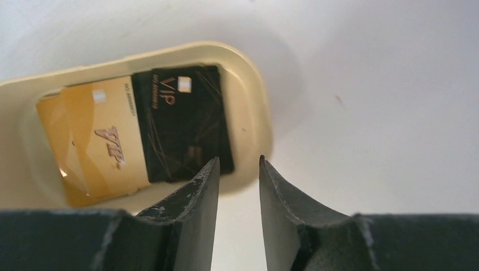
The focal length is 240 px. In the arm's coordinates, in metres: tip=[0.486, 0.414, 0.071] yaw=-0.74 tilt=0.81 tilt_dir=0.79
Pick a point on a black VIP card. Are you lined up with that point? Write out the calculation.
Black VIP card: pixel (183, 121)
Where the gripper would land if it went straight down: (237, 152)
Offset right in the image ≈ -0.041 m
Offset up in the image ≈ 0.025 m
Image right, in the arm's axes = (cos(yaw), sin(yaw)) = (cos(-0.74), sin(-0.74)) = (0.738, -0.674)
Image up, in the arm's axes = (-sin(yaw), cos(yaw)) = (0.674, 0.738)
Move = offset right × image right + offset up × image up = -0.041 × (0.738, -0.674) + 0.025 × (0.674, 0.738) = (-0.013, 0.046) m
Goal = tip + move = (0.486, 0.414) + (-0.013, 0.046) = (0.473, 0.460) m
Distance to move = √((-0.013)² + 0.046²) = 0.048 m
Lined up (within 0.02 m)? 0.048 ≥ 0.02, so no
